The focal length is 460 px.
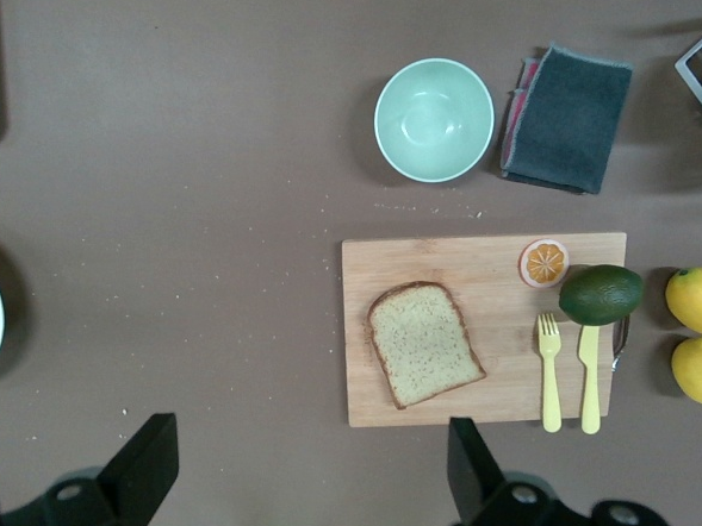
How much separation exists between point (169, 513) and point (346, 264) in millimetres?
426

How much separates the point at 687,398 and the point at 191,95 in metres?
0.71

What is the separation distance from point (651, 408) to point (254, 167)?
0.58m

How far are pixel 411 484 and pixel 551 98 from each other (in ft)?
1.67

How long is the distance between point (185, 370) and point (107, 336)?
0.10 metres

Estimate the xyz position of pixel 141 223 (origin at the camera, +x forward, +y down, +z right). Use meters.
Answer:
(0.533, -0.047, -0.244)

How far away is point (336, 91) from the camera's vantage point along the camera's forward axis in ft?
1.65

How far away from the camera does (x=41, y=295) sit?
0.55 m

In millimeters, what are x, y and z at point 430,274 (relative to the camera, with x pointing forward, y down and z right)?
(539, 13, 93)

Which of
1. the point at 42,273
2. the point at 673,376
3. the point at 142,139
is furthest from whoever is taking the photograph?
the point at 673,376

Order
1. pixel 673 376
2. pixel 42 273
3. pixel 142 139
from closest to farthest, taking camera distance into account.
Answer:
pixel 142 139 < pixel 42 273 < pixel 673 376

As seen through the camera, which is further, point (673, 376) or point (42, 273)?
point (673, 376)

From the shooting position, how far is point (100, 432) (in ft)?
1.95

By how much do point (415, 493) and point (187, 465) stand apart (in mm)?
306

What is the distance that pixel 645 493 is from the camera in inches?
24.49

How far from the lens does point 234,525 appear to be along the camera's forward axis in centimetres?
62.8

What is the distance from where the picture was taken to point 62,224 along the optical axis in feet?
1.75

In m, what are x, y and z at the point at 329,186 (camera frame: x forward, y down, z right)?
(0.527, -0.088, -0.025)

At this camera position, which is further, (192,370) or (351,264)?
(192,370)

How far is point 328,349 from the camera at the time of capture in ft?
1.88

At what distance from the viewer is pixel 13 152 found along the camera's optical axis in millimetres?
513

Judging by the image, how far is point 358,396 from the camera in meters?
0.57

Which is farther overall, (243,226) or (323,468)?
(323,468)
